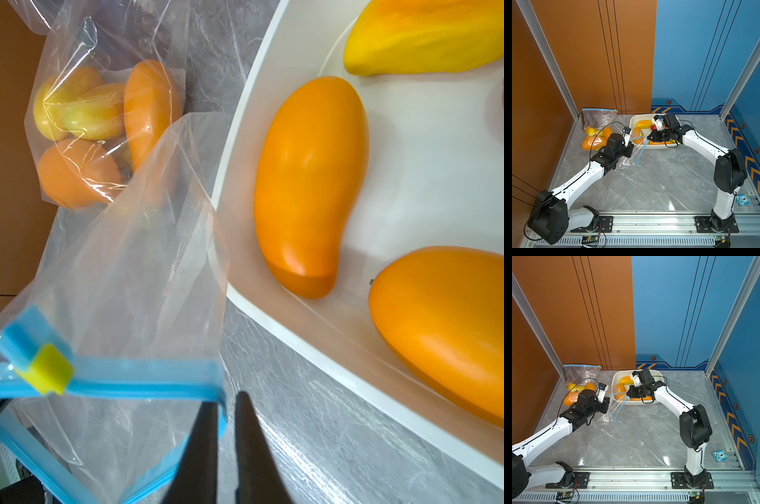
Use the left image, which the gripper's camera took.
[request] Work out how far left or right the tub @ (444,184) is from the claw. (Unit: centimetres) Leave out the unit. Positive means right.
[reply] 15.6
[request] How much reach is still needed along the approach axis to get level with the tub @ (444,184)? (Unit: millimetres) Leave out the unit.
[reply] 140
